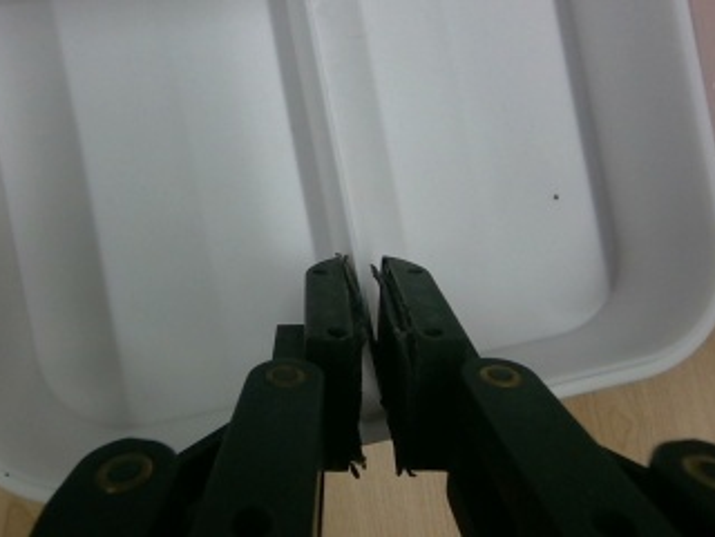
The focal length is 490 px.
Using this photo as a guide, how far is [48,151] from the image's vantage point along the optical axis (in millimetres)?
169

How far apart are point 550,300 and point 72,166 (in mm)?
188

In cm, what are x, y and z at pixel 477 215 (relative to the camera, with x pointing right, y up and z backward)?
(4.6, 2.0, -19.2)

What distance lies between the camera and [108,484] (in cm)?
5.2

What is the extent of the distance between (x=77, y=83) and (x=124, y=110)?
2.0cm

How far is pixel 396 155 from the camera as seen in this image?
0.19m

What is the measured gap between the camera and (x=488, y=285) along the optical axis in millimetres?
191

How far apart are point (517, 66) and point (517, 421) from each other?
0.17 meters

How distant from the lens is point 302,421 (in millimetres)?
63

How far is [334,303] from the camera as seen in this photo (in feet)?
0.31

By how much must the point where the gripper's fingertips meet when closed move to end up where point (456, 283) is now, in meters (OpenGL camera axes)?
(0.037, 0.001, -0.077)

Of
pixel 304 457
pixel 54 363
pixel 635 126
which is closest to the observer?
pixel 304 457

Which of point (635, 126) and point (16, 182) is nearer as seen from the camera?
point (16, 182)

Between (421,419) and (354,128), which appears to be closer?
(421,419)

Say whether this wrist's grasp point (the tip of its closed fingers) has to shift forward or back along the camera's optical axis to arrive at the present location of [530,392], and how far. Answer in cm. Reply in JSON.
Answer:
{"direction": "back", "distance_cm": 4.2}

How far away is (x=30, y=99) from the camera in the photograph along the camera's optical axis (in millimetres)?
169

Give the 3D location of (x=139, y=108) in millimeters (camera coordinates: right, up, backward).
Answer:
(-82, 60, -176)

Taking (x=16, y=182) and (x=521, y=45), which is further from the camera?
(x=521, y=45)

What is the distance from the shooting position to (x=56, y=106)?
6.72 inches

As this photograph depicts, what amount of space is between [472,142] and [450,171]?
15 mm

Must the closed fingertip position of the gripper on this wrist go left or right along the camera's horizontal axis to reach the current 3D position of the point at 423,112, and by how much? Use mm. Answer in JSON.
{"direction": "right", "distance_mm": 25}

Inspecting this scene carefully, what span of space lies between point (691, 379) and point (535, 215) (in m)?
0.14

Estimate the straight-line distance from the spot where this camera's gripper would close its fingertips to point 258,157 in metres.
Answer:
0.09

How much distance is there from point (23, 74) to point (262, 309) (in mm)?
123

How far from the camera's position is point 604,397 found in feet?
0.81

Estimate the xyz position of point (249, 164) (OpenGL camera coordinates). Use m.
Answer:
(-0.041, 0.039, -0.182)

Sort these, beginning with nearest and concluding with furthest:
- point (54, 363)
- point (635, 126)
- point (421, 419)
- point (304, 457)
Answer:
point (304, 457)
point (421, 419)
point (54, 363)
point (635, 126)
